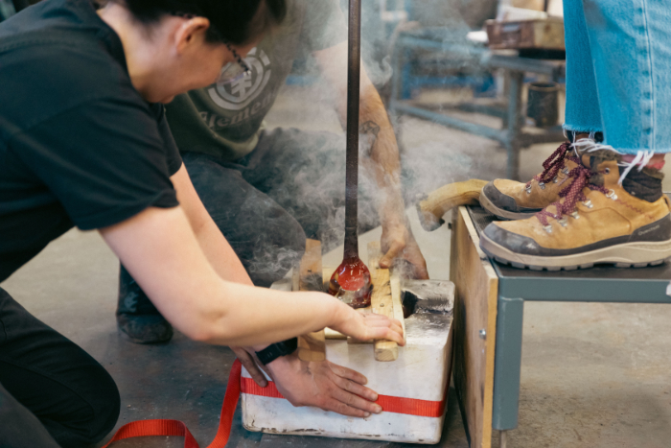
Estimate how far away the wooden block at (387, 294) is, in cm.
125.8
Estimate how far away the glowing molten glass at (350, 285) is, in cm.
126.0
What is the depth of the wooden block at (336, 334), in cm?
110.6
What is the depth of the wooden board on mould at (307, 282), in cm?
134.7
